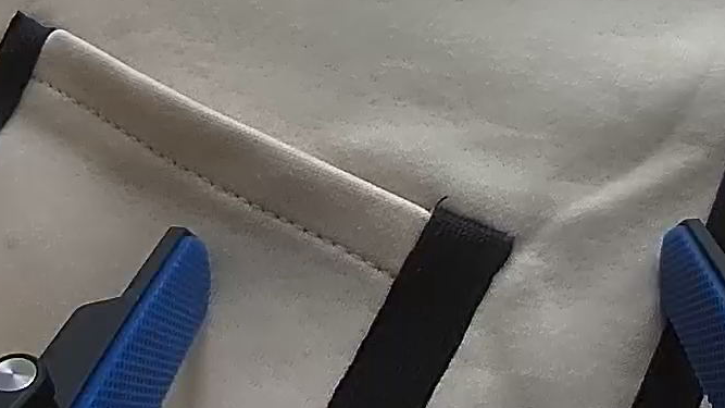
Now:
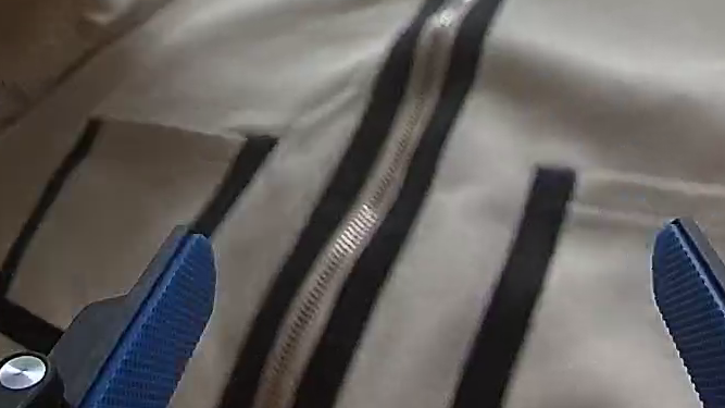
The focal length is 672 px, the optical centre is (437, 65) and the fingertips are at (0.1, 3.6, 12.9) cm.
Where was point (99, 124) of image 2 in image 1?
[46, 42]
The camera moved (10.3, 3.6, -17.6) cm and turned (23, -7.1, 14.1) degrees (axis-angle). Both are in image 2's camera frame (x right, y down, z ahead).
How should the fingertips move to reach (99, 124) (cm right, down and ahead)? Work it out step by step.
In image 1: (46, 42)
Lens distortion: noticeable, but triangulation still works here
Corrected for the turn = (46, 42) rotated by (-23, 7.1, -14.1) degrees = (159, 407)
Disparity in y = 407 - 124 = 283 px
Pixels from centre = 407 - 65 = 342 px
Depth = (focal length * move down - pixels from centre * move ahead) / disparity = (672 * 3.6 - 342 * (-17.6)) / 283 = (2419.2 - (-6019.2)) / 283 = 8438.4 / 283 = 29.8 cm
Right of the camera ~ -16.5 cm
Down from the camera ~ 2.9 cm
From the fingertips = (right, down, depth) - fingertips = (-16.5, 2.9, 29.8) - (0.1, 3.6, 12.9) = (-16.6, -0.7, 16.9) cm
If I closed now, would that point be between the fingertips? no
